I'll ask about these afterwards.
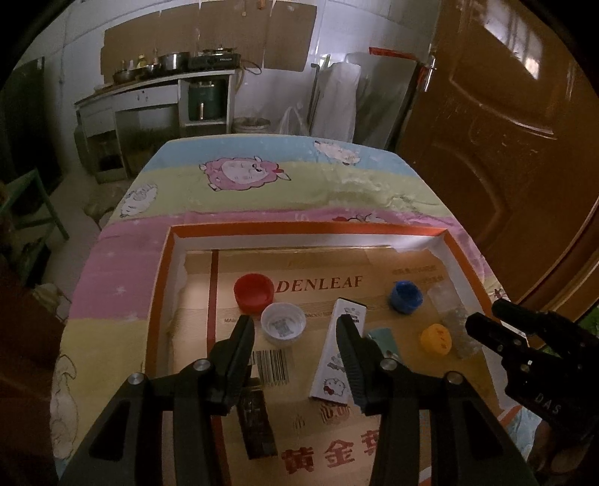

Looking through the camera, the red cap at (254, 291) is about one hundred sixty-nine millimetres away.
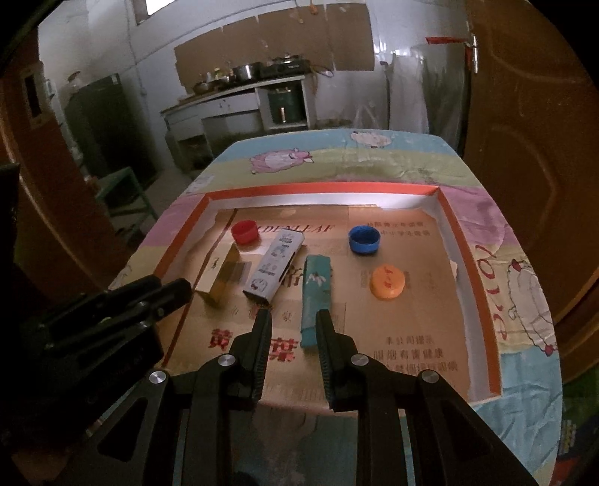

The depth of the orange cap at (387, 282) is one hundred seventy-three millimetres.
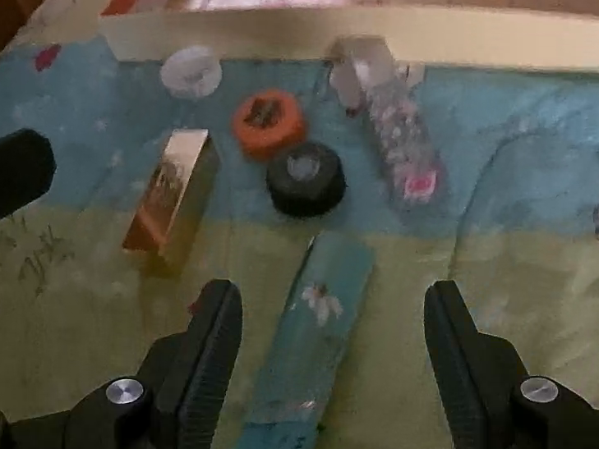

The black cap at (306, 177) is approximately twenty-nine millimetres in width.
